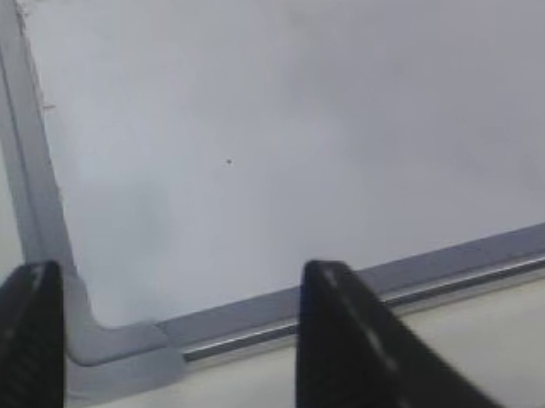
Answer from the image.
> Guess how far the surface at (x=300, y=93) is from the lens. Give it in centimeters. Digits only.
34.3
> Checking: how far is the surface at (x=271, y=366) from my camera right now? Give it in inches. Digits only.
11.9
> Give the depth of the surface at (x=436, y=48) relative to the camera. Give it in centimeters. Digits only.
36.0
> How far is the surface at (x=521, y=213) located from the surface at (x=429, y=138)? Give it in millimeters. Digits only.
43
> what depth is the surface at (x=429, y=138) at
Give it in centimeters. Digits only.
34.3
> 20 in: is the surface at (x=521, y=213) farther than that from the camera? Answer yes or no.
no
